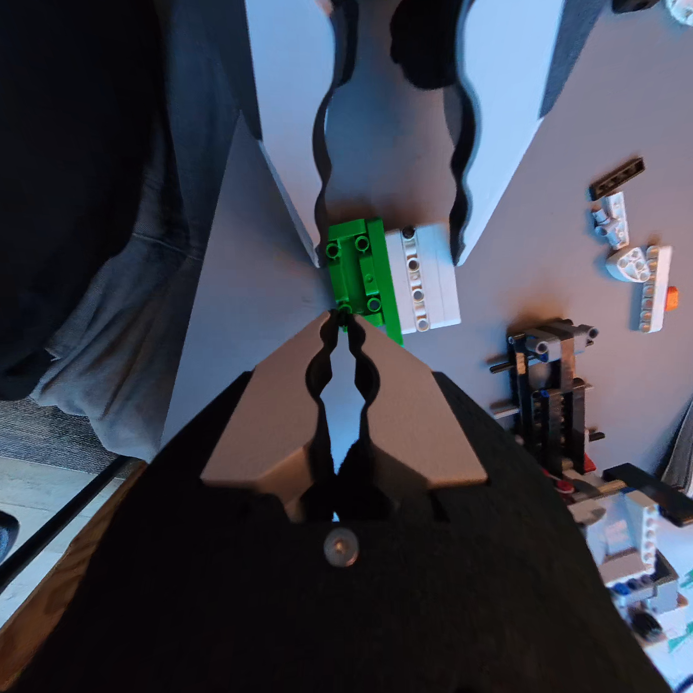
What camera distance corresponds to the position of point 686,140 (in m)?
0.167

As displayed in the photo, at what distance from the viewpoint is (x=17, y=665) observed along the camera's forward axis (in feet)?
1.535

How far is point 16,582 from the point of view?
999 millimetres

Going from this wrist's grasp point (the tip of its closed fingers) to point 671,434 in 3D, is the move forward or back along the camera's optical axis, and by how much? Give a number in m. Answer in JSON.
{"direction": "forward", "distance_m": 0.068}

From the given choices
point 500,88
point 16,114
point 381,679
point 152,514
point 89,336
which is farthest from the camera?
point 89,336

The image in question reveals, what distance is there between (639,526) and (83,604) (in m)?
0.232

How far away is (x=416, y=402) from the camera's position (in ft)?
0.275

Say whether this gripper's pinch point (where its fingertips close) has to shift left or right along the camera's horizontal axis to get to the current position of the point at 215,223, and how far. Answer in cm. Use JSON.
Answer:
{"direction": "left", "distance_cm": 6.7}

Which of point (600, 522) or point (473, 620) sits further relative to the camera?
point (600, 522)

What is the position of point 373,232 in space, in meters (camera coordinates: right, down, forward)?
(0.013, -0.058, 0.147)

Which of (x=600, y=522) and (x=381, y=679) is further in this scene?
(x=600, y=522)

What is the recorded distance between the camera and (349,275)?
158 mm

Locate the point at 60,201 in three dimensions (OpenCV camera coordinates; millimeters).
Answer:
(-170, -86, 173)

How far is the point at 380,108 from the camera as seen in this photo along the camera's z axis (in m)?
0.147

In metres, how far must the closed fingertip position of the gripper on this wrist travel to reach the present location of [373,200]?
0.065

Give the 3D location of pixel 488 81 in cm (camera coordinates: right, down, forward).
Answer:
(4.2, -7.9, 8.6)

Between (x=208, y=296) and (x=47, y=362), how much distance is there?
22.6 cm

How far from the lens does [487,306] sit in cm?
17.9

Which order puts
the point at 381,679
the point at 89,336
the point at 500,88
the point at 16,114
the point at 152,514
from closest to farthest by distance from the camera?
the point at 381,679 < the point at 152,514 < the point at 500,88 < the point at 16,114 < the point at 89,336

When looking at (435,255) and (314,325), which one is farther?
(435,255)

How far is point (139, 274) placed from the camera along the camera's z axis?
260mm

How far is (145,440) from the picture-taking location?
1.037 ft

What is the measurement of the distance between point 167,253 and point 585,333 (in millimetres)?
325

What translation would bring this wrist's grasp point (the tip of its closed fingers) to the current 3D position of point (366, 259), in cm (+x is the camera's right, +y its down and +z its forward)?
(1.1, -3.0, -0.1)

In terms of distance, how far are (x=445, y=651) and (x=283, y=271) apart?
154mm

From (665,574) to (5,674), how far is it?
0.862 metres

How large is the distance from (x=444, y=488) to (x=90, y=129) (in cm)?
26.3
